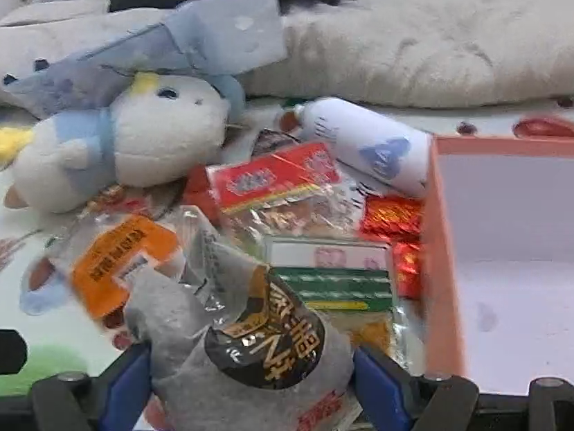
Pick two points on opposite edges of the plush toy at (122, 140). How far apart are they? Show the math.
Real size ≈ 23.5 cm
Opposite edges: (14, 186), (226, 97)
Size in the image = √((226 - 14)² + (186 - 97)²) = 230 px
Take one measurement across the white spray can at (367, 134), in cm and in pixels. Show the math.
Real size ≈ 5.7 cm
Opposite edges: (351, 167), (378, 113)
Size in the image = √((378 - 351)² + (167 - 113)²) = 60 px
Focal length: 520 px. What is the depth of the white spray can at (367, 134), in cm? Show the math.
Distance = focal length · real size / size in the image = 520 · 5.7 / 60 = 49.4 cm
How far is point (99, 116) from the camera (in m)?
0.488
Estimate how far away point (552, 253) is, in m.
0.370
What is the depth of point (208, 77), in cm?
52.7
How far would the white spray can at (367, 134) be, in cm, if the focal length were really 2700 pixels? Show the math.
Distance = focal length · real size / size in the image = 2700 · 5.7 / 60 = 256.5 cm
